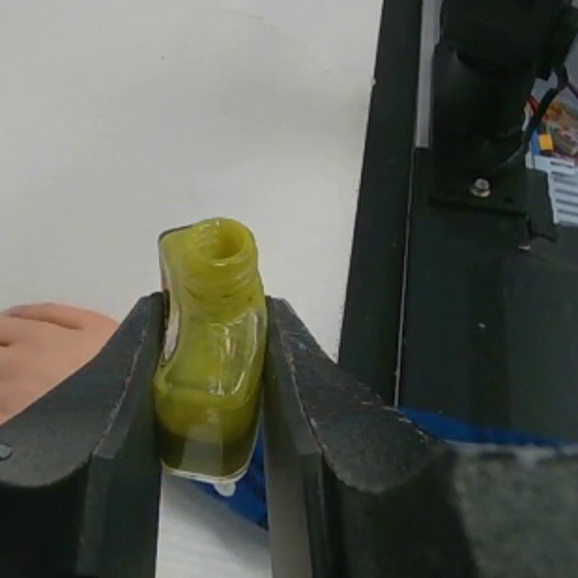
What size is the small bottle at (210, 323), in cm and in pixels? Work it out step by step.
Actual size ≈ 4.5 cm
Opposite edges: (205, 479), (215, 219)
Size in pixels = √((215 − 205)² + (479 − 219)²) = 260 px
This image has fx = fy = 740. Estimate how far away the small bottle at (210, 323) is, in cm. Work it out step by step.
Distance from the camera = focal length × actual size / size in pixels = 740 × 4.5 / 260 = 12.8 cm
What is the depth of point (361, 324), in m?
0.46
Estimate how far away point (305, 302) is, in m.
0.47
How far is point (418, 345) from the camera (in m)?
0.45
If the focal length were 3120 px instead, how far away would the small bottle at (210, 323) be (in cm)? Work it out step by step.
Distance from the camera = focal length × actual size / size in pixels = 3120 × 4.5 / 260 = 54.0 cm
